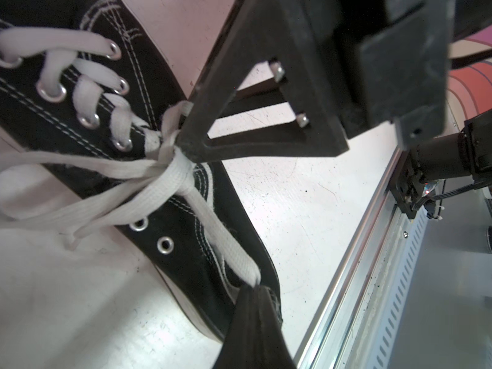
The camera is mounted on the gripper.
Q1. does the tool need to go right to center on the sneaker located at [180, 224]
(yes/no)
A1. no

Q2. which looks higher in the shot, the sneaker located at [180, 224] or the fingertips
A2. the sneaker located at [180, 224]

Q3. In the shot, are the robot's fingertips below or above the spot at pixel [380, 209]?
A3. below

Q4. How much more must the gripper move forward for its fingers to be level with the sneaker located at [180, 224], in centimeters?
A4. 2.9cm

